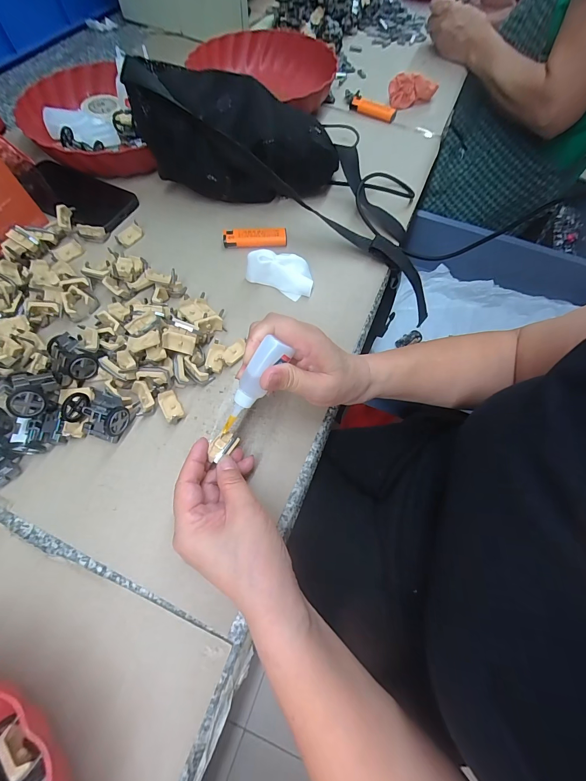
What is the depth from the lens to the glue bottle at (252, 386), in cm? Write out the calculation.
Edges: (285, 344), (220, 435)
Physical span parallel to the image plane ≈ 9.0 cm
Apparent span = sqrt((285 - 220)^2 + (435 - 344)^2) = 112 px
Focal length ≈ 320 px
Depth = focal length * physical span / apparent span = 320 * 9.0 / 112 = 25.7 cm
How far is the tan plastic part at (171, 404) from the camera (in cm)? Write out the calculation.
Edges: (162, 392), (177, 422)
Physical span parallel to the image plane ≈ 3.4 cm
Apparent span = sqrt((177 - 162)^2 + (422 - 392)^2) = 34 px
Depth = focal length * physical span / apparent span = 320 * 3.4 / 34 = 32.0 cm
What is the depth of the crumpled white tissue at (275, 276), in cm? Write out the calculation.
Edges: (247, 257), (313, 286)
Physical span parallel to the image plane ≈ 8.5 cm
Apparent span = sqrt((313 - 247)^2 + (286 - 257)^2) = 72 px
Depth = focal length * physical span / apparent span = 320 * 8.5 / 72 = 37.8 cm
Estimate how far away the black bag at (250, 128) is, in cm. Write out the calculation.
Edges: (124, 61), (422, 323)
Physical span parallel to the image plane ≈ 52.9 cm
Apparent span = sqrt((422 - 124)^2 + (323 - 61)^2) = 397 px
Depth = focal length * physical span / apparent span = 320 * 52.9 / 397 = 42.6 cm
